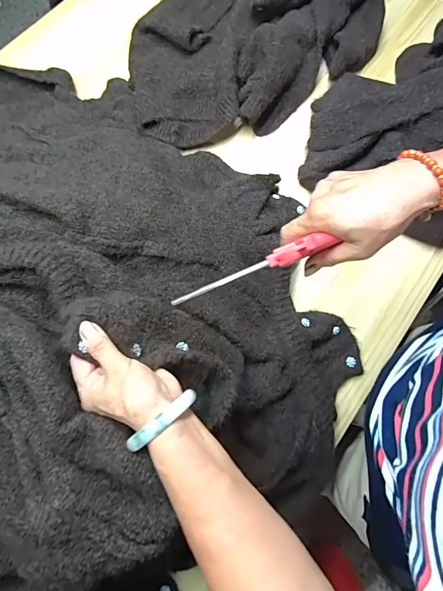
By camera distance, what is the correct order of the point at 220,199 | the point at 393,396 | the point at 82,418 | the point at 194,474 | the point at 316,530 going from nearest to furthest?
the point at 194,474, the point at 82,418, the point at 393,396, the point at 220,199, the point at 316,530

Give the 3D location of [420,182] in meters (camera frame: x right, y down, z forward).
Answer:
(0.166, -0.096, 0.278)

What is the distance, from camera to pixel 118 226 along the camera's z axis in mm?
461

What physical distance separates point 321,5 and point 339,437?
803mm

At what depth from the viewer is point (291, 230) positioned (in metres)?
0.33

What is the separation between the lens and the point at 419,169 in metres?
0.28

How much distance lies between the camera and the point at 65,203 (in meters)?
0.45

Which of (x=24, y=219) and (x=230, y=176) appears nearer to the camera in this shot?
(x=24, y=219)

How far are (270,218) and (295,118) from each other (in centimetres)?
23.3

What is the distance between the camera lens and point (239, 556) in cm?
31.0

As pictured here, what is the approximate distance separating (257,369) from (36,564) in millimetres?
300

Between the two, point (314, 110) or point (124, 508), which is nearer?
point (124, 508)

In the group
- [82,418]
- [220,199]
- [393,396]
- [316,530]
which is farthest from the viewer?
[316,530]

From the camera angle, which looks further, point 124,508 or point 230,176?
point 230,176

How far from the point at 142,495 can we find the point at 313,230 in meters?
0.29

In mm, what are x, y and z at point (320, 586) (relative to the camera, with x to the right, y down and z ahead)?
(79, 218, 326)

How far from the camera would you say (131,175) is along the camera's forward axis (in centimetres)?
50.7

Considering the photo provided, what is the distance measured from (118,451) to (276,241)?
1.114 feet

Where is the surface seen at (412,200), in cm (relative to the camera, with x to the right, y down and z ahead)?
(15.8, -8.2, 27.9)

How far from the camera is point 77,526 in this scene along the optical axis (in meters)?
0.34

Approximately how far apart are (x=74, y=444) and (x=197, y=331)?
163mm

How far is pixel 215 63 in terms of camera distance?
2.022ft

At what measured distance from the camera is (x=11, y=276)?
415 mm
